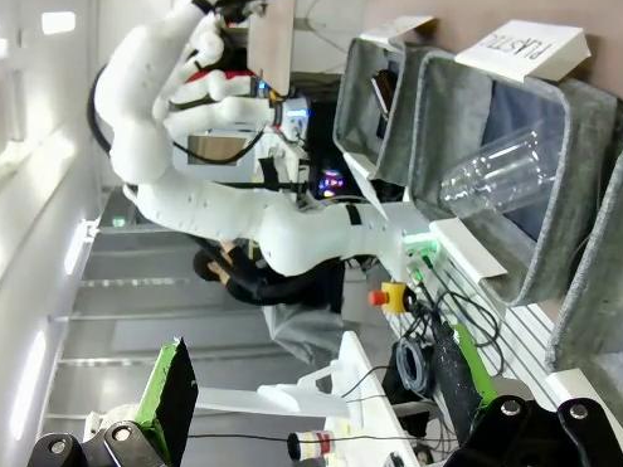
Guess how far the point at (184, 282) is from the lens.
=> about 481.2 cm
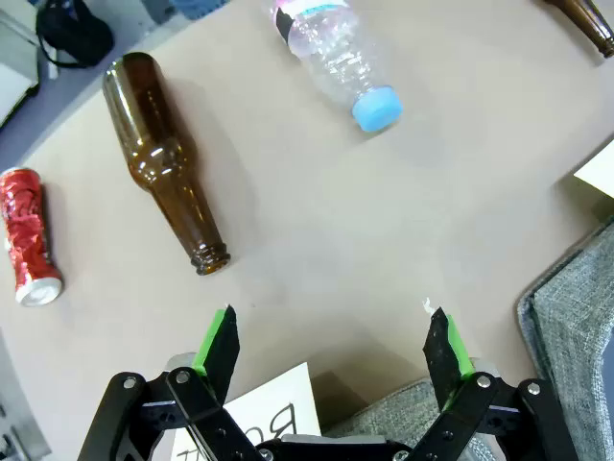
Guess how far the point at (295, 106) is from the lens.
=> about 21.9 cm
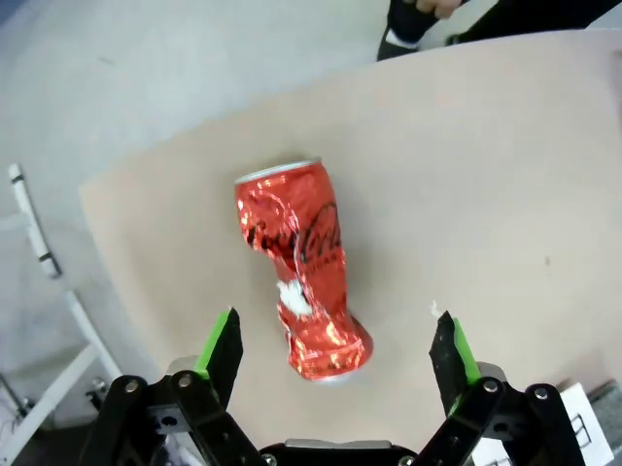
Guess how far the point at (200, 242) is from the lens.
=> about 20.1 cm
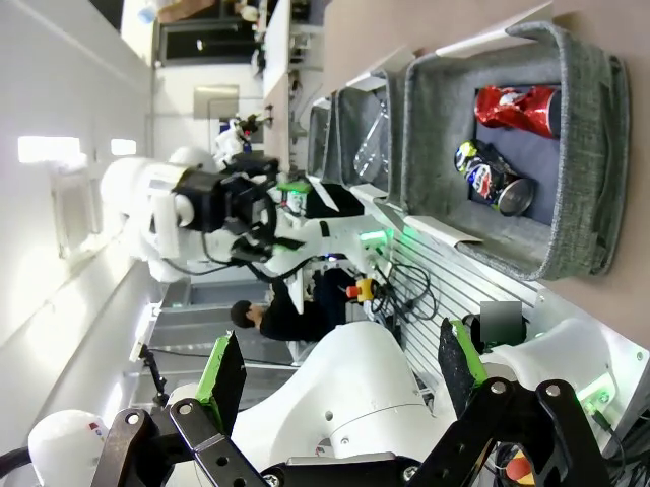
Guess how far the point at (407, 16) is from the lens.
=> about 59.7 cm
